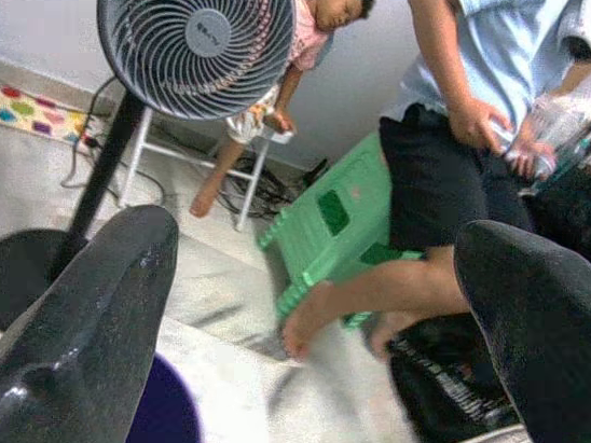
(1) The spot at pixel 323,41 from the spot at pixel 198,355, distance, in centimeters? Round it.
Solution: About 96 cm.
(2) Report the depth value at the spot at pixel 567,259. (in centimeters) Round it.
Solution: About 8 cm.
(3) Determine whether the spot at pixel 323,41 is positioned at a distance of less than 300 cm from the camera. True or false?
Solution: True.
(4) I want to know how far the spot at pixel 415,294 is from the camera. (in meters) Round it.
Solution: About 0.97 m.
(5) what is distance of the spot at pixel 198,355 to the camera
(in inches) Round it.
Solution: About 40 in.
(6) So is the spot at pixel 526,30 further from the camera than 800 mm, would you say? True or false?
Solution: True.
